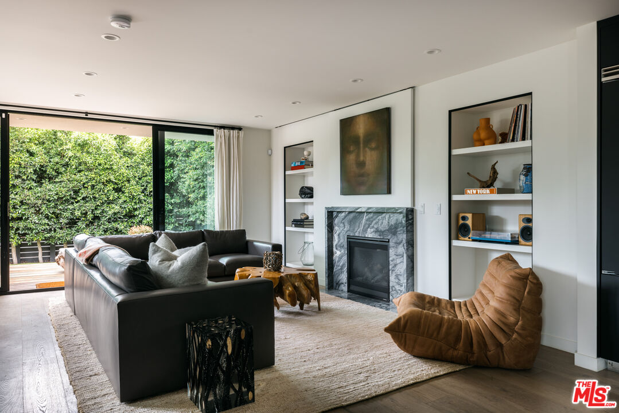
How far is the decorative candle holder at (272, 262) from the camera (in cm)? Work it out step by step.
Edges: (272, 251), (272, 271)
Physical size ~ 21.1 cm
Size in the image = 271 - 251 = 20 px
Focal length ~ 410 px
Depth = focal length * physical size / size in the image = 410 * 21.1 / 20 = 432.6 cm
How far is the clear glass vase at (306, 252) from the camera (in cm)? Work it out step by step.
Edges: (305, 241), (306, 266)
Physical size ~ 39.3 cm
Size in the image = sqrt((306 - 305)**2 + (266 - 241)**2) = 25 px
Depth = focal length * physical size / size in the image = 410 * 39.3 / 25 = 644.5 cm
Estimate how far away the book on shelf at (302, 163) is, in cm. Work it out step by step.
Edges: (291, 163), (313, 163)
Physical size ~ 34.2 cm
Size in the image = 313 - 291 = 22 px
Depth = focal length * physical size / size in the image = 410 * 34.2 / 22 = 637.4 cm
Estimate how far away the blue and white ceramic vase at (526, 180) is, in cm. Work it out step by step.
Edges: (525, 163), (525, 193)
Physical size ~ 25.3 cm
Size in the image = 193 - 163 = 30 px
Depth = focal length * physical size / size in the image = 410 * 25.3 / 30 = 345.8 cm
